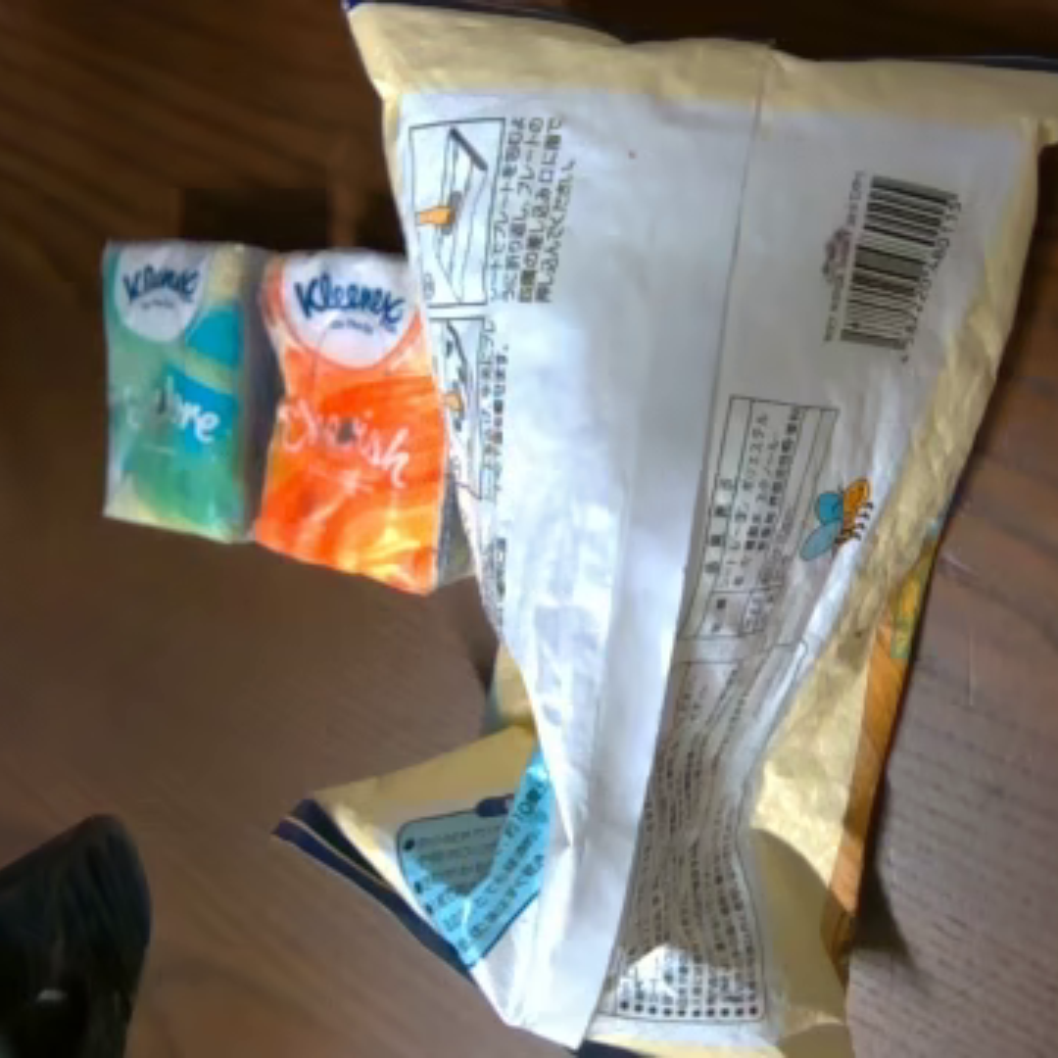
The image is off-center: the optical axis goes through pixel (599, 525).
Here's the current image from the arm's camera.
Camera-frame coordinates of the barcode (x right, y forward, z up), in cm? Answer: 4.7, 14.4, 4.8
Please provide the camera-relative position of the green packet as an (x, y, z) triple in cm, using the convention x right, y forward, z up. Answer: -10.0, 23.1, 4.3
